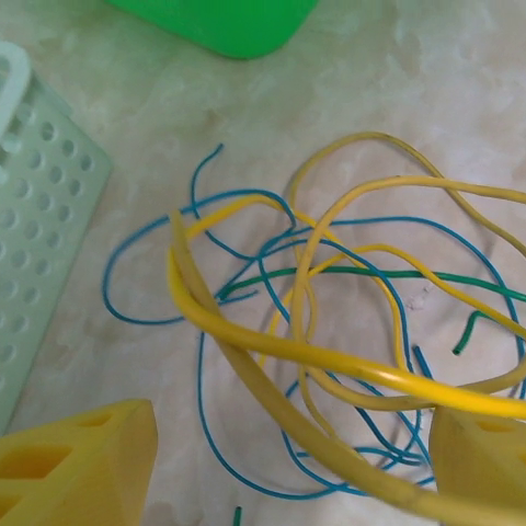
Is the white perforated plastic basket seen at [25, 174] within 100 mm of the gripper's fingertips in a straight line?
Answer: no
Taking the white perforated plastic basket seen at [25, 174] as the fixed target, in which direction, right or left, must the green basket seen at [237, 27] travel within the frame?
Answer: left
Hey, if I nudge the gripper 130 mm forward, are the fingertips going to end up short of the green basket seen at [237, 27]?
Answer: yes
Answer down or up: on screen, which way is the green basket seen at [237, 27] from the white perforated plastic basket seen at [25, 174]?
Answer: up
